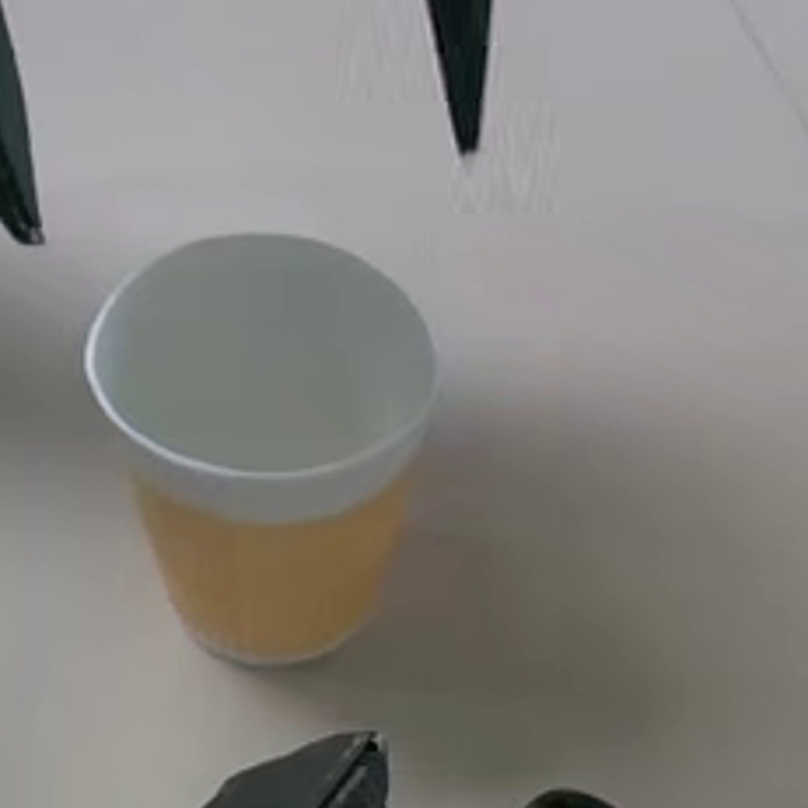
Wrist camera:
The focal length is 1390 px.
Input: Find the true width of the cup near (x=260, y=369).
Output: ~7cm
